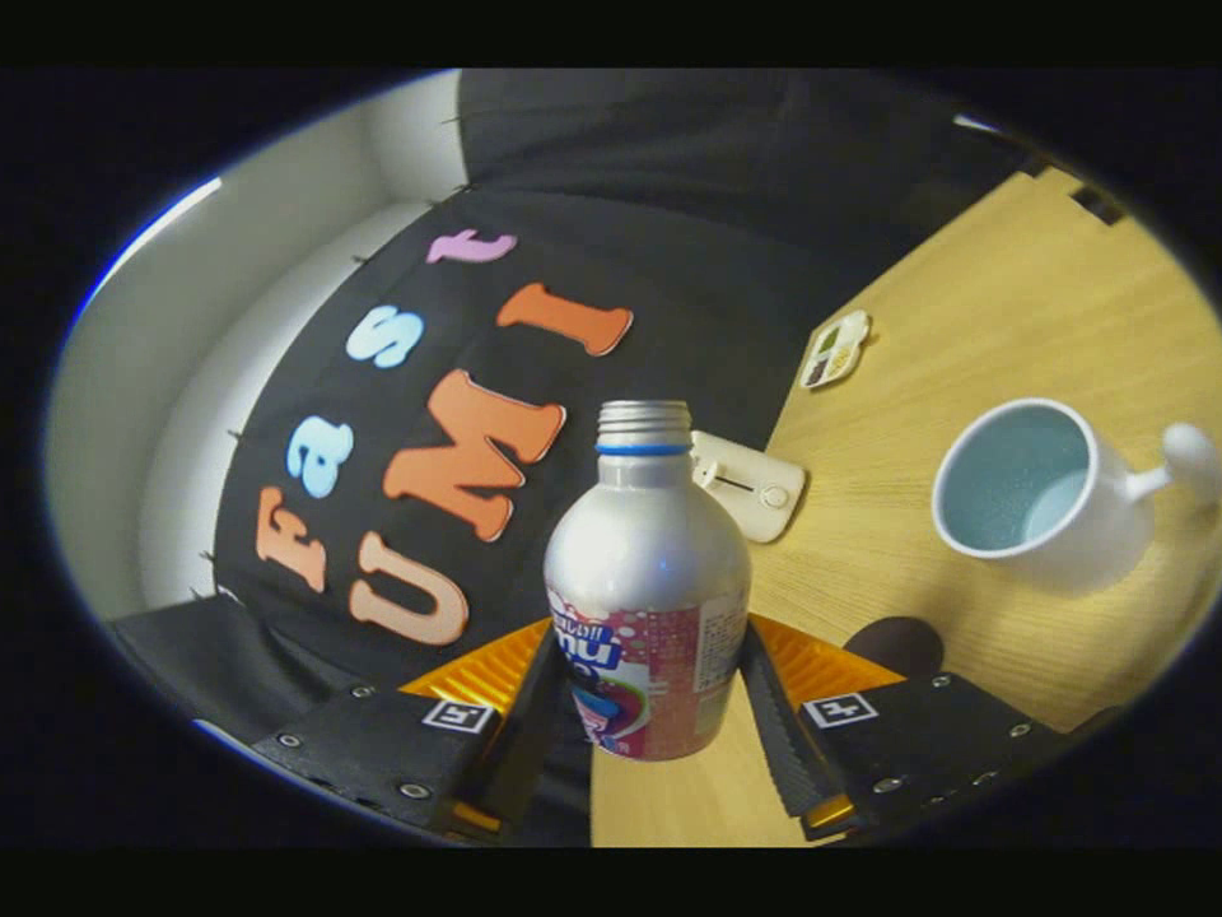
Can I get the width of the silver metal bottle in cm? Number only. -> 5.7
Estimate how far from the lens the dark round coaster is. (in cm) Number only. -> 20.9
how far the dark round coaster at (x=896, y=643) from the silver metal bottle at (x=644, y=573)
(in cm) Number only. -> 22.1
